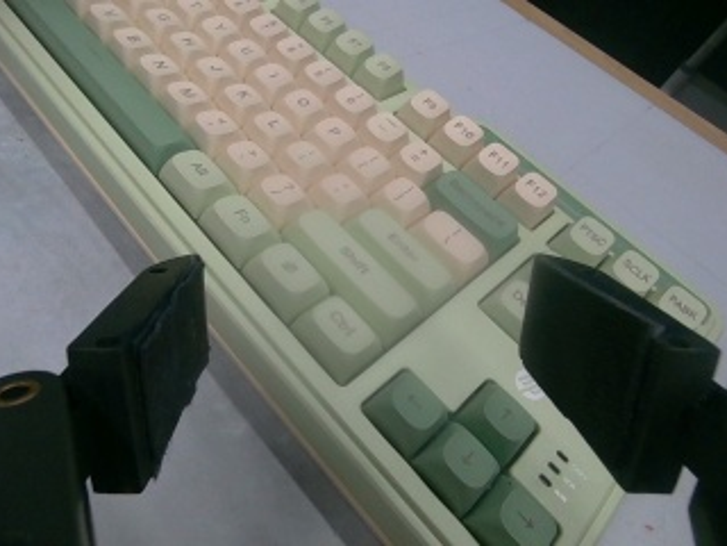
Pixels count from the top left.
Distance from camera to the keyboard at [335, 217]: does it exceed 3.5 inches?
yes
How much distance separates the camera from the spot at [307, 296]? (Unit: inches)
5.7
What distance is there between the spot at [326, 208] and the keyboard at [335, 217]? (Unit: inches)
0.2
